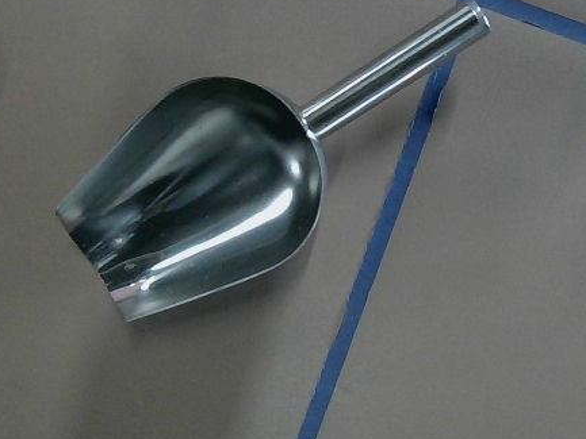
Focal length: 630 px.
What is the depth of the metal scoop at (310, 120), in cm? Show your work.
Physical size ≈ 22.9 cm
Edges: (93, 267), (478, 8)
Apparent size = √((478 - 93)² + (267 - 8)²) = 464 px
Depth = focal length × physical size / apparent size = 630 × 22.9 / 464 = 31.1 cm
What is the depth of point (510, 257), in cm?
33.7
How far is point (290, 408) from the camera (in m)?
0.343
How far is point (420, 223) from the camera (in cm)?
33.6
